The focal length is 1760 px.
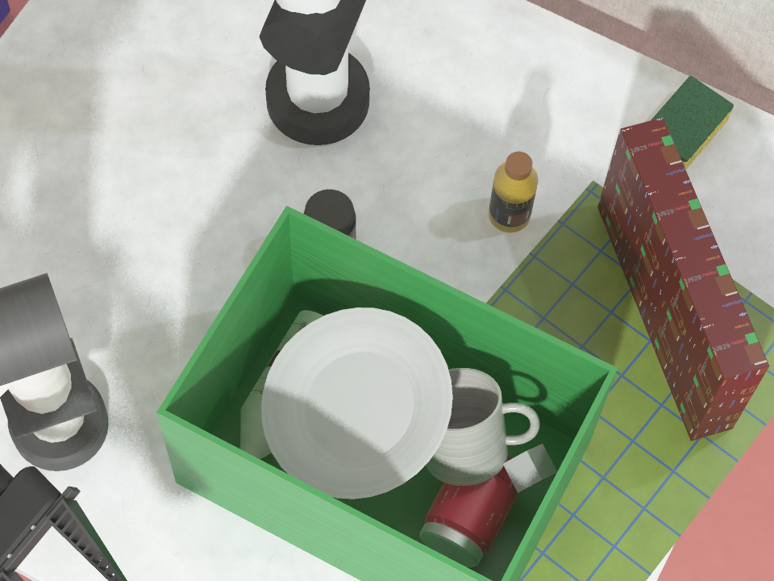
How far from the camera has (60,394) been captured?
5.776 ft

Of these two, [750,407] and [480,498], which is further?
[750,407]

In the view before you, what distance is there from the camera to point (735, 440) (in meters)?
1.964

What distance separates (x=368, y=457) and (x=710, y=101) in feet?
2.113

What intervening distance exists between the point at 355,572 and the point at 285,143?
1.770ft

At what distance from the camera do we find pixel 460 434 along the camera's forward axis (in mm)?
1784

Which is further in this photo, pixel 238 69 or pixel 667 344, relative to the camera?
pixel 238 69

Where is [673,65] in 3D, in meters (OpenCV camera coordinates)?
(0.368, -0.288, 2.261)

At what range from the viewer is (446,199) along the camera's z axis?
2.082 m

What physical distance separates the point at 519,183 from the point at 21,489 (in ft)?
2.225

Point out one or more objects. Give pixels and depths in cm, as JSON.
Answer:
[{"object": "mug", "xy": [481, 440], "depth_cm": 179.8}, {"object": "plate", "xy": [356, 403], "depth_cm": 182.1}]

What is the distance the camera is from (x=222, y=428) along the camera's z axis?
1.952m

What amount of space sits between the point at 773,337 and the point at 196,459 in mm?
683

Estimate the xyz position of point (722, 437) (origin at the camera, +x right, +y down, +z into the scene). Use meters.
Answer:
(0.375, 0.164, 1.964)

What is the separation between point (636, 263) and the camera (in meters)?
1.984

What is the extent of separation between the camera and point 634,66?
2.164m

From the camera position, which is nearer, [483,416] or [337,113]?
[483,416]

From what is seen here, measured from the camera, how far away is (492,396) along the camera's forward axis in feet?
6.054
